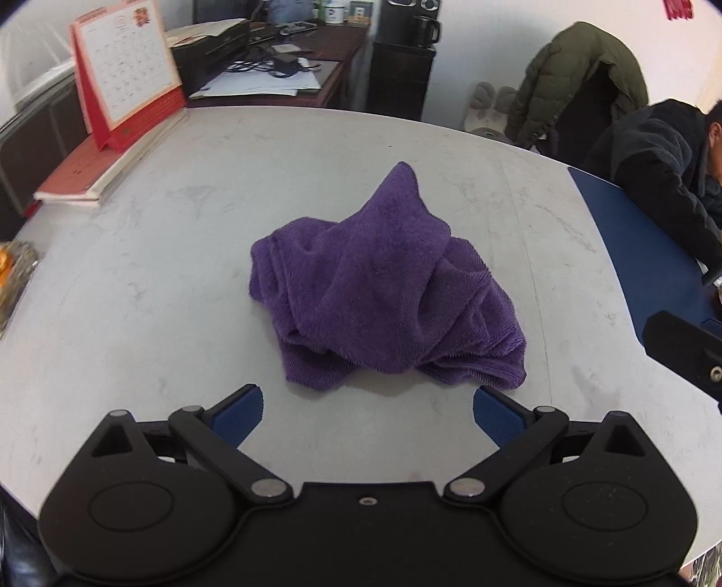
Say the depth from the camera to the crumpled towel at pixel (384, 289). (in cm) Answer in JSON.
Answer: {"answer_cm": 24.5}
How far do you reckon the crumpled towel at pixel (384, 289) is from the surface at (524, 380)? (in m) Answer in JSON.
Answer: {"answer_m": 0.154}
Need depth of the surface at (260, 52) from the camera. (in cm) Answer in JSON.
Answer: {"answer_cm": 76.8}
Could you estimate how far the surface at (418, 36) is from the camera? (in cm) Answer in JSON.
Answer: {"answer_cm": 123.8}
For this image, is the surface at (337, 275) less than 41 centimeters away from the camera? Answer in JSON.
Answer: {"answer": true}
